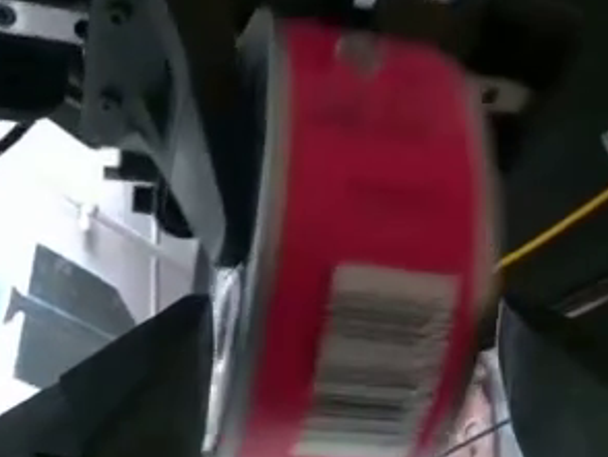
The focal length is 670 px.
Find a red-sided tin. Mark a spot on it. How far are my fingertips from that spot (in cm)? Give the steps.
Where the fingertips would meet: at (366, 317), depth ≈ 11.0 cm
Red-sided tin: at (352, 305), depth ≈ 10.5 cm
Forward = object depth − fingertip depth = 10.5 − 11.0 = -0.5 cm
Right of the fingertips ≈ -0.3 cm
Down from the fingertips ≈ -0.3 cm
Distance = √(forward² + right² + down²) = √((-0.5)² + (-0.3)² + (-0.3)²) = 0.7 cm
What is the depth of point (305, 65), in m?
0.12
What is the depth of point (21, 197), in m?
2.56
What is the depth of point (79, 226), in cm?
276.3
